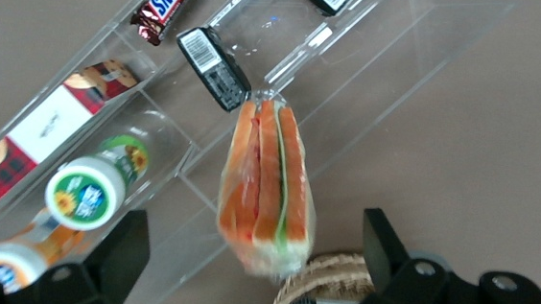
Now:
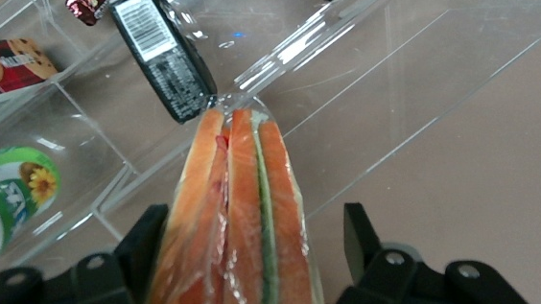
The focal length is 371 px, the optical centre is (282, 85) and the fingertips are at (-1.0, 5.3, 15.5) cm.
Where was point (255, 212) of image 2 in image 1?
[276, 161]
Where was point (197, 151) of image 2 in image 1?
[239, 128]
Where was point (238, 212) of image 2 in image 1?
[266, 161]
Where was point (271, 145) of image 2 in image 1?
[287, 122]
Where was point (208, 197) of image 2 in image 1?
[248, 154]
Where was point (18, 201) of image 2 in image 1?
[129, 170]
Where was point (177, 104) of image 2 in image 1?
[225, 99]
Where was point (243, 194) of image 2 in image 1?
[268, 151]
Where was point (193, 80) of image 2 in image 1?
[234, 82]
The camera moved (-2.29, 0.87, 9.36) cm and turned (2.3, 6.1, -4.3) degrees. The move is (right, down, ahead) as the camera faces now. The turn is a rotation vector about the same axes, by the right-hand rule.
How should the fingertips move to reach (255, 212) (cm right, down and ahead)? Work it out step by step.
In image 1: (276, 161)
Lens distortion: small
With the camera's turn undone = (276, 161) rotated by (-2.3, -6.1, 4.3) degrees = (230, 175)
Parallax in y = 175 - 212 = -37 px
Pixels from centre = 175 - 85 = 90 px
Depth = (focal length * move down - pixels from centre * move ahead) / parallax = (371 * 0.87 - 90 * 9.36) / (-37) = (322.77 - 842.4) / (-37) = -519.63 / (-37) = 14.0 cm
Right of the camera = (x - centre x) * depth / focal length = (255 - 282) * 14.0 / 371 = -1.0 cm
Down from the camera = (y - centre y) * depth / focal length = (212 - 85) * 14.0 / 371 = 4.8 cm
Offset = (right, down, depth) - fingertips = (-1.0, 4.8, 14.0) - (-1.0, 5.3, 15.5) = (0.0, -0.5, -1.5) cm
Between the fingers? yes
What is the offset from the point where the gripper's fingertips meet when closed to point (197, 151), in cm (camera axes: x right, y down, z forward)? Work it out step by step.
In image 1: (239, 128)
Lens distortion: small, but the shift is too small to rely on once the turn is undone
Depth: about 17.0 cm
Right of the camera = (x - centre x) * depth / focal length = (197 - 282) * 17.0 / 371 = -3.9 cm
Down from the camera = (y - centre y) * depth / focal length = (151 - 85) * 17.0 / 371 = 3.0 cm
Offset = (right, down, depth) - fingertips = (-3.9, 3.0, 17.0) - (-1.0, 5.3, 15.5) = (-2.9, -2.3, 1.5) cm
Between the fingers? no
